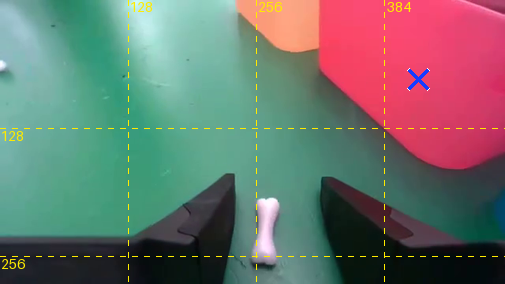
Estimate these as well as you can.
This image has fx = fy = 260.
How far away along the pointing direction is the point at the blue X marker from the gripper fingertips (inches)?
0.4 inches

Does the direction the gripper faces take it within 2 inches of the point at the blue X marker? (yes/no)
no

